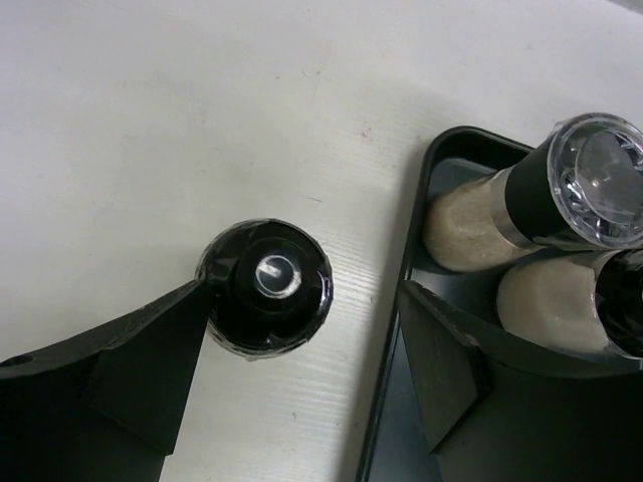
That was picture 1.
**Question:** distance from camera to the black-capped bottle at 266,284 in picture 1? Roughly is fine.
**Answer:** Approx. 15 cm.

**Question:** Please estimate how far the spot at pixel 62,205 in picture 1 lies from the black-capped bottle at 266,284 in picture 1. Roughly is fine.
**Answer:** Approx. 18 cm.

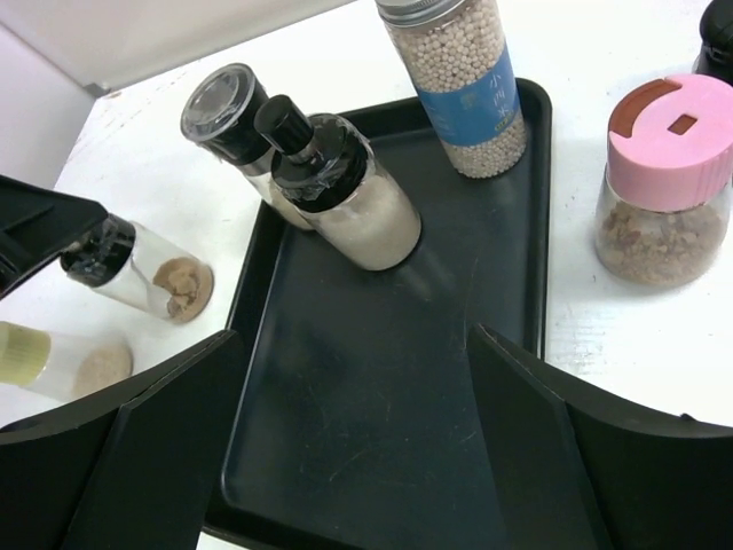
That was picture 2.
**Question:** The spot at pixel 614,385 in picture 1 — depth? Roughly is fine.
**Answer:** Approx. 4 cm.

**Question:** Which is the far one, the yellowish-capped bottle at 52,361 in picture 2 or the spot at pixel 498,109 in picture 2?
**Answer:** The yellowish-capped bottle at 52,361 in picture 2.

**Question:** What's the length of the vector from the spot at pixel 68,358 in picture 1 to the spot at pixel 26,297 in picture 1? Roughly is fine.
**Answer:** Approx. 21 cm.

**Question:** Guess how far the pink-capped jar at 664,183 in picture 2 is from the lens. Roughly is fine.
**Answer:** Approx. 18 cm.

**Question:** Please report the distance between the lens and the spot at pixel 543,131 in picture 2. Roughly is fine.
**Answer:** Approx. 30 cm.

